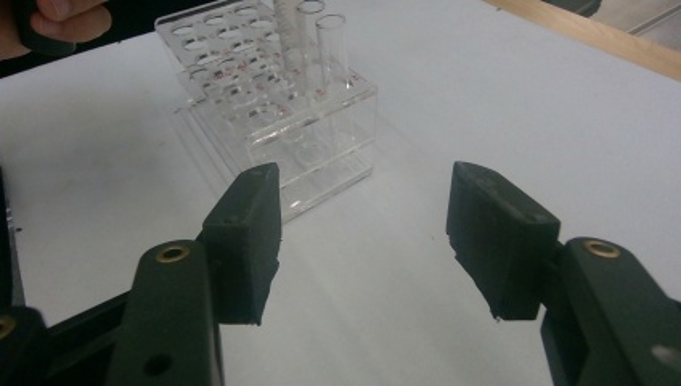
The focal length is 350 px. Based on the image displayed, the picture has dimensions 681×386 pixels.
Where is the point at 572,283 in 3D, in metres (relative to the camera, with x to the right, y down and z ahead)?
(0.044, 0.017, 0.066)

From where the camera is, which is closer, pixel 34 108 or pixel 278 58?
pixel 278 58

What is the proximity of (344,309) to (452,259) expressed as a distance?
0.070 m

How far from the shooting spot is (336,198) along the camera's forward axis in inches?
9.25

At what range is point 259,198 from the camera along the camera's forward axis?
0.084m

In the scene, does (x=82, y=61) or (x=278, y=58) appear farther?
(x=82, y=61)

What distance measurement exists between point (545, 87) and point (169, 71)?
345 millimetres

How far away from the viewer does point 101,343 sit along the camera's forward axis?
0.201 feet

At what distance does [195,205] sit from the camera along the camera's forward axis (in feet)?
0.768

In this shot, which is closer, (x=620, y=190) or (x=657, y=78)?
(x=620, y=190)

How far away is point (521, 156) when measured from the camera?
0.254 meters

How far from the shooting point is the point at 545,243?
0.074m

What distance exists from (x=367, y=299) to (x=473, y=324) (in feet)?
0.184

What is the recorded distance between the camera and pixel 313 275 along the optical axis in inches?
7.90

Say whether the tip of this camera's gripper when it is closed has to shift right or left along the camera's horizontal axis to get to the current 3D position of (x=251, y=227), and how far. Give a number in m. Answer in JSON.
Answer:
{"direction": "left", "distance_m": 0.028}

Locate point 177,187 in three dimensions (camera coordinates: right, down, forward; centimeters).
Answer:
(-11.4, -0.4, 24.4)

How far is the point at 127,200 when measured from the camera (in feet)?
0.778

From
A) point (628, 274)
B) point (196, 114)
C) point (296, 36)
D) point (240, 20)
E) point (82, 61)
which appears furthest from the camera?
point (82, 61)

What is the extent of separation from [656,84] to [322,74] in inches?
12.06

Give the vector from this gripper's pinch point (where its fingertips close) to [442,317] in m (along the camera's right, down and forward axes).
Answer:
(0.045, 0.059, 0.071)

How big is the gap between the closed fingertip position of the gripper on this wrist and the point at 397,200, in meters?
0.124

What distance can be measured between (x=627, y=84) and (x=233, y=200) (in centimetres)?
36.9

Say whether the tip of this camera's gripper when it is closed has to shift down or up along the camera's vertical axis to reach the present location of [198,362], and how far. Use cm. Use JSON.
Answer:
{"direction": "down", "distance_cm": 1.7}

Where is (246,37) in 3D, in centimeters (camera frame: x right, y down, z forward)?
(-6.3, -10.5, 23.5)

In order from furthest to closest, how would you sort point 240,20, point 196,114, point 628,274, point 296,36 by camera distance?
point 196,114 > point 240,20 > point 296,36 > point 628,274

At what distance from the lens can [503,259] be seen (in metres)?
0.078

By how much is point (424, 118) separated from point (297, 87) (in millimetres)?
127
